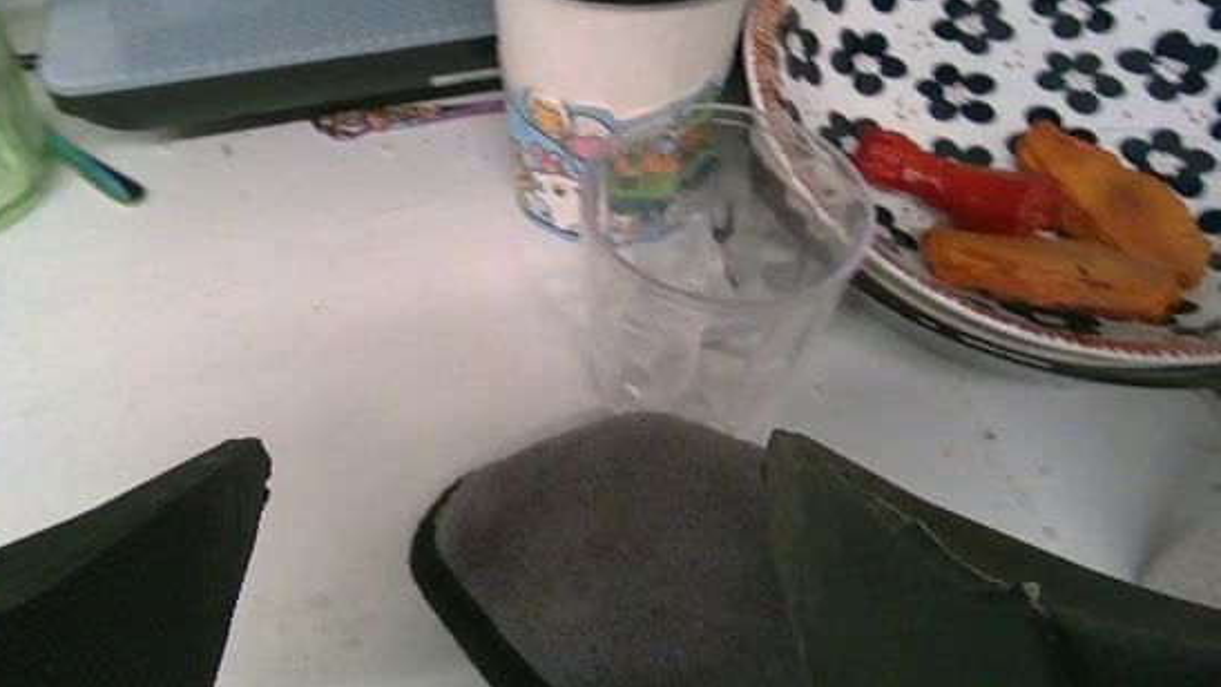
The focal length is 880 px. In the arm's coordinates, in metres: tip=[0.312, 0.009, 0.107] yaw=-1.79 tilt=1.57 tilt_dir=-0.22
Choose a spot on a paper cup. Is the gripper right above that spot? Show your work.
Paper cup: at (588, 65)
Going straight down, the gripper lands at: (496, 601)
Error right in the picture ≈ 0.027 m
Error up in the picture ≈ 0.144 m
Picture right, in the arm's axes = (cos(yaw), sin(yaw)) = (cos(-1.79), sin(-1.79)) = (-0.217, -0.976)
Picture up, in the arm's axes = (-sin(yaw), cos(yaw)) = (0.976, -0.217)
Move = error right × picture right + error up × picture up = 0.027 × (-0.217, -0.976) + 0.144 × (0.976, -0.217) = (0.135, -0.058) m
Target = tip + move = (0.312, 0.009) + (0.135, -0.058) = (0.447, -0.049) m
Length of the move = √(0.135² + (-0.058)²) = 0.147 m
Lined up (within 0.02 m)? 0.147 ≥ 0.02, so no
